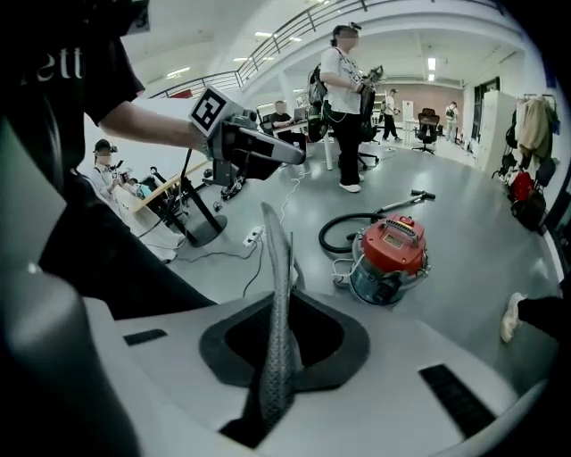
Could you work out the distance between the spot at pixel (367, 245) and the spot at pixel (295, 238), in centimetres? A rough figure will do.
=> Estimated: 75 cm.
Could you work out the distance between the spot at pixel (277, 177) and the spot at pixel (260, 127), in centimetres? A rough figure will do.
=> Estimated: 176 cm.
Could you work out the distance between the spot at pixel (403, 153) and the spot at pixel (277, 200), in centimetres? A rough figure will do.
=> Estimated: 260 cm.
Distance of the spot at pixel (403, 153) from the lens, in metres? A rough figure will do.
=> Roughly 1.91 m from the viewpoint.
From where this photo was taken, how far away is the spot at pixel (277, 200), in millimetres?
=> Approximately 1712 mm.
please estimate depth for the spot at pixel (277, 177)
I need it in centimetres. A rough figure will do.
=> Around 233 cm.
